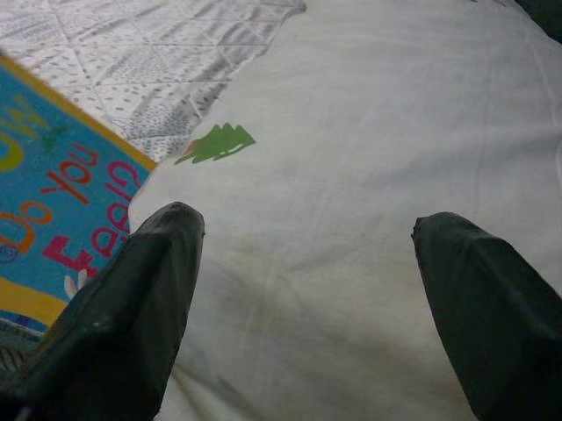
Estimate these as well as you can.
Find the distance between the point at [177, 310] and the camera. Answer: 0.080 meters
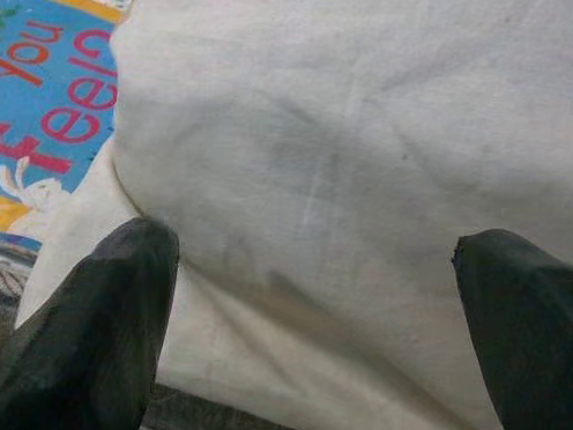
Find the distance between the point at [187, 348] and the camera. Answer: 0.164 meters
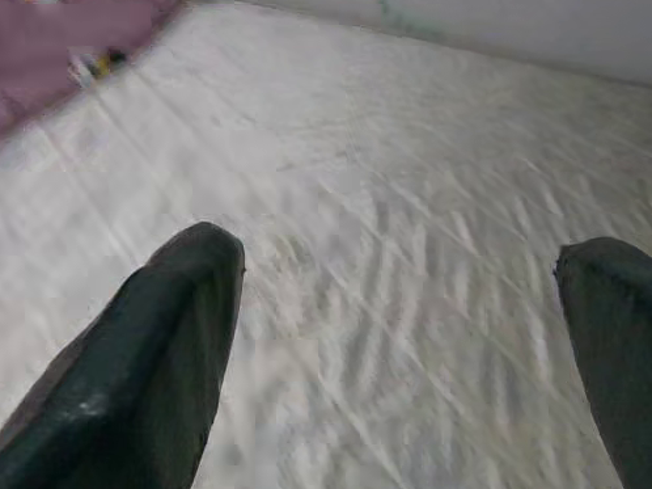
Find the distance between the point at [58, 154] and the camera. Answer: 0.774 meters
